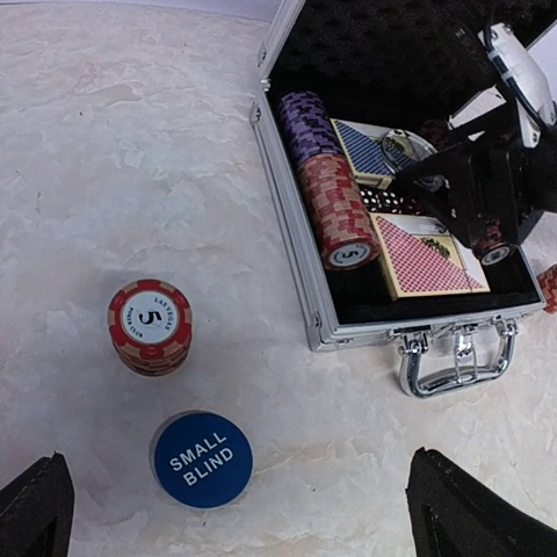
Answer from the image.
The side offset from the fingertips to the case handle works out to 15 cm right.
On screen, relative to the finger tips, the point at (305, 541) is lower.
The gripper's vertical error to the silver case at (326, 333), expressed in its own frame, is 3 cm down.
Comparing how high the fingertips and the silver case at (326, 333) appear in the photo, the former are lower.
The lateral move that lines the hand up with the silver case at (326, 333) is 5 cm right.
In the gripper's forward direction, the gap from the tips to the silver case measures 12 cm.
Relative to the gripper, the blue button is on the left.
